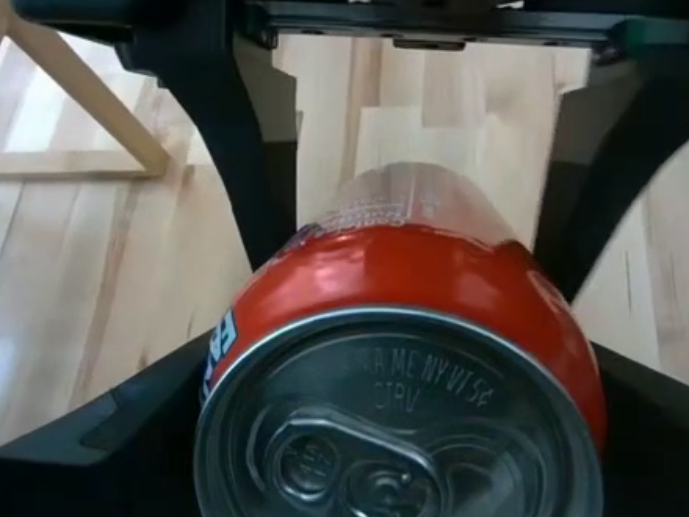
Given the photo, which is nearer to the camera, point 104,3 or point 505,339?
point 505,339

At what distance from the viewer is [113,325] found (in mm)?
338

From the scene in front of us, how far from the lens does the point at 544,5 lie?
10.9 cm

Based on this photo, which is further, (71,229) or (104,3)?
(71,229)

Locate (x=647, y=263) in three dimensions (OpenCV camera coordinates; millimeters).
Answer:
(172, 3, 287)

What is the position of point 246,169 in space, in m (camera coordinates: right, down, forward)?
(-0.024, -0.021, 0.122)

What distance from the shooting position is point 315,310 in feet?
0.212

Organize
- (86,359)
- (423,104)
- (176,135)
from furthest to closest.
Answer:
(176,135) → (423,104) → (86,359)

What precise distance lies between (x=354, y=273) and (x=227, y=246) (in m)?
0.289

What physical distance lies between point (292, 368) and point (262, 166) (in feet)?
0.219

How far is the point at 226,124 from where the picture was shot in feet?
0.382

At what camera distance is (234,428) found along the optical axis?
6.8cm

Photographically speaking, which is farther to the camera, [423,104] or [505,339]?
[423,104]

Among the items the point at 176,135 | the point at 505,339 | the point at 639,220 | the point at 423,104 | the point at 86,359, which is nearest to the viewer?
the point at 505,339

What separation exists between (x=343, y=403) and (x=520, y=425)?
23mm

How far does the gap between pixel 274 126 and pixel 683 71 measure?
0.087 meters

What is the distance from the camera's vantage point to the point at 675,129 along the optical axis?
104 millimetres

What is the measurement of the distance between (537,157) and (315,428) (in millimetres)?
304

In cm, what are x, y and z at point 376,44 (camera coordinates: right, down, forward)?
(2.4, -16.4, 38.8)

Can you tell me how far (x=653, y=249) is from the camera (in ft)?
0.950

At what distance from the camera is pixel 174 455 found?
0.074 metres

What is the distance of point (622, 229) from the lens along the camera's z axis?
29.8 cm
